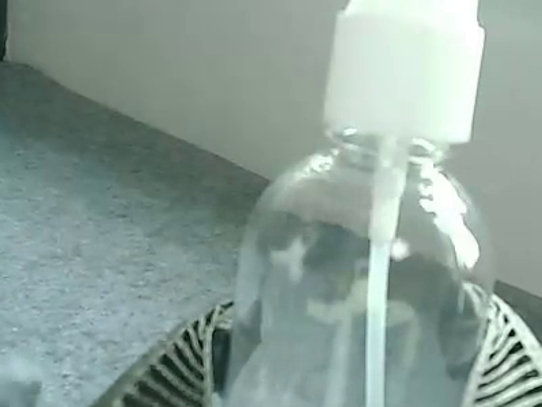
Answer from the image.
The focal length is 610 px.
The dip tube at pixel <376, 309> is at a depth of 0.093 m.
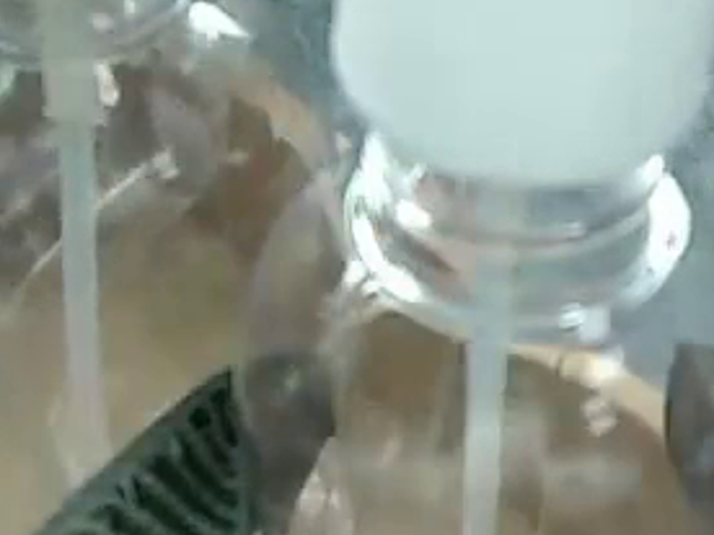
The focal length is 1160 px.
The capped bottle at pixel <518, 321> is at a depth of 0.087 m.
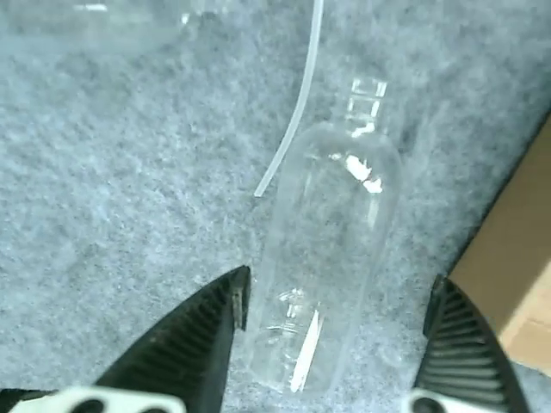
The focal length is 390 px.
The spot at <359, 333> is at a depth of 0.176 m.
